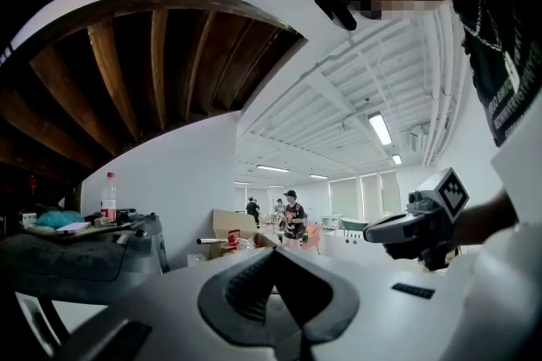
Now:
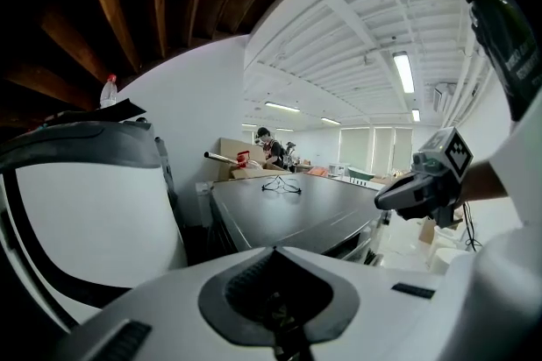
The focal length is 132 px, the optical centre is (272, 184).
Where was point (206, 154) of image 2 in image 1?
[198, 240]
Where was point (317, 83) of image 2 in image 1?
[303, 147]
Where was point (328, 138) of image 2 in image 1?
[318, 191]
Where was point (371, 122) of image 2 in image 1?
[356, 172]
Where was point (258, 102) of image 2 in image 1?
[250, 164]
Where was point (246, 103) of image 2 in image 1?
[239, 165]
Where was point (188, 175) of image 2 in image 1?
[180, 245]
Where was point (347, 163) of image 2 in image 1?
[340, 214]
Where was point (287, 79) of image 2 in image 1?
[275, 146]
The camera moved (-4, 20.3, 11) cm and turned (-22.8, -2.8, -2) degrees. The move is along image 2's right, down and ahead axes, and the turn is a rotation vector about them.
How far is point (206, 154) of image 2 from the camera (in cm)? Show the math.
Match in image 1: (198, 240)
Lens distortion: too large to triangulate
Depth by eye ≈ 72.0 cm
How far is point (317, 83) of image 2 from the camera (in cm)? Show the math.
Match in image 1: (303, 147)
Lens distortion: too large to triangulate
Depth by eye ≈ 256.8 cm
